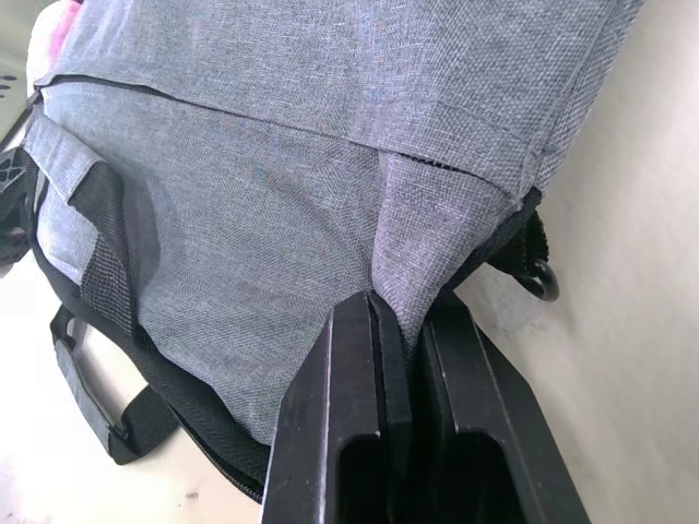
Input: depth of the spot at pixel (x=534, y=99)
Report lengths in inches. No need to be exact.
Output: 3 inches
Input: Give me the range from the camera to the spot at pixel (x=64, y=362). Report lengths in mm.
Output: 240 millimeters
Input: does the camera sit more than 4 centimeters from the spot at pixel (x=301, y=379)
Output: yes
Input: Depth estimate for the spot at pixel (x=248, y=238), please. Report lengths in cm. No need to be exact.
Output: 12 centimeters
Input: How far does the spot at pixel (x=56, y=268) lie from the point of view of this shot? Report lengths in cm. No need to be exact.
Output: 19 centimeters
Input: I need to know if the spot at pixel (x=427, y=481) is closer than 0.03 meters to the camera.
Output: no
